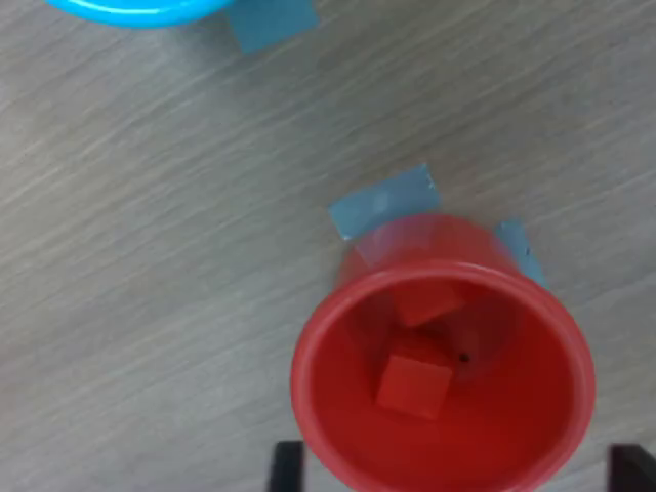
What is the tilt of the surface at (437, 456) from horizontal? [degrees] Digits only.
87

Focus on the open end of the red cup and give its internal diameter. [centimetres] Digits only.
8.5

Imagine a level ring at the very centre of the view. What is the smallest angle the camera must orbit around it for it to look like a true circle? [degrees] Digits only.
22

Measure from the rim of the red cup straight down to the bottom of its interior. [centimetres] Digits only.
6.8

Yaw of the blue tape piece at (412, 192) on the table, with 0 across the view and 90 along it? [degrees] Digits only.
24

